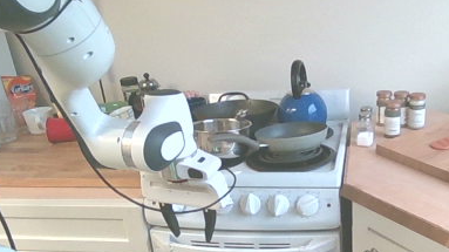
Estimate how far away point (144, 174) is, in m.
0.99
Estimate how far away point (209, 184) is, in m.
0.93
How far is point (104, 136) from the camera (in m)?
0.83
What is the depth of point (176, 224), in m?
1.05
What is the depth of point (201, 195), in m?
0.96
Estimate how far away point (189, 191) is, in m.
0.97
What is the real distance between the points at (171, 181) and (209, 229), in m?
0.14
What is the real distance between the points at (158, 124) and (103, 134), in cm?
10.2
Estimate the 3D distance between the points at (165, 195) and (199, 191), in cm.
9.0
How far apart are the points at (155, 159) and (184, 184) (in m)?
0.16
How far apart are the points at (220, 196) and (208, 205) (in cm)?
4.5
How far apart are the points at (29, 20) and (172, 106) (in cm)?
38.8
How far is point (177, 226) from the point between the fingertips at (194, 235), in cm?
4.3
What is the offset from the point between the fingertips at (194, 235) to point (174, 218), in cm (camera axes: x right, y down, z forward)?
-4.3, -3.9, -1.2
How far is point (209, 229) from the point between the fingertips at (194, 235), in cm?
6.2
